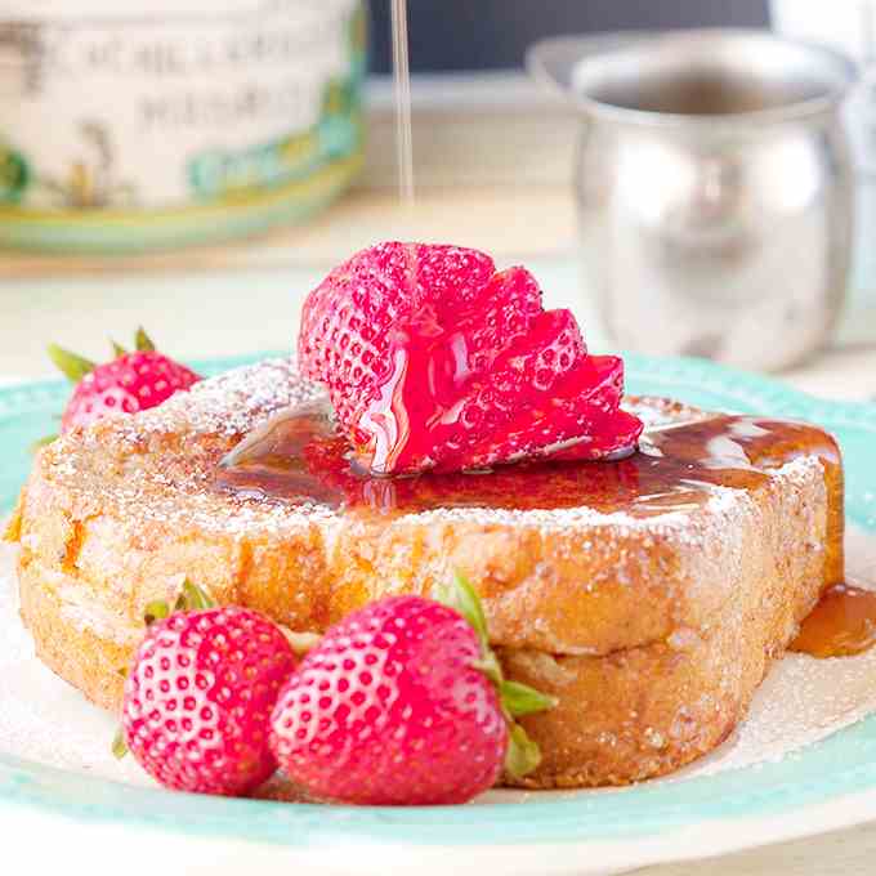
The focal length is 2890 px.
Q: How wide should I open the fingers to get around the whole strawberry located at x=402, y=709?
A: 35 mm.
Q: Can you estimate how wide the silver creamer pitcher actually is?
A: 59 mm.
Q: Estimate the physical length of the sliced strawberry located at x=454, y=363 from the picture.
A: 50 mm.
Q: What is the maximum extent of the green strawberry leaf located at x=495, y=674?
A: 27 mm.
